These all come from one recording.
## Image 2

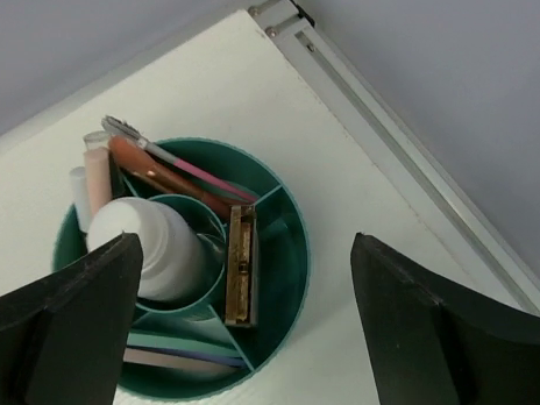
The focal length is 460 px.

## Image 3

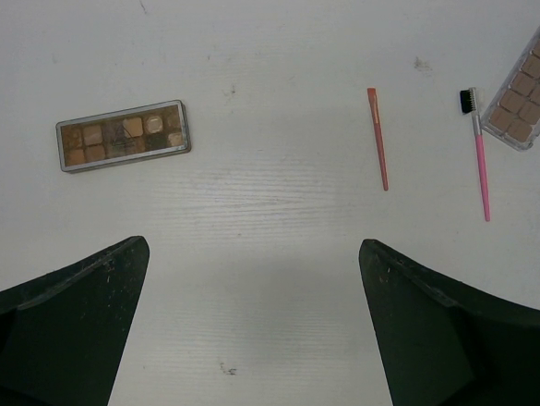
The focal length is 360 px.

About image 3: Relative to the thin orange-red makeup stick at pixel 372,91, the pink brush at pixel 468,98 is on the right in the image.
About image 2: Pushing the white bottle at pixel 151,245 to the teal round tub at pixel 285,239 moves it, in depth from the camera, farther
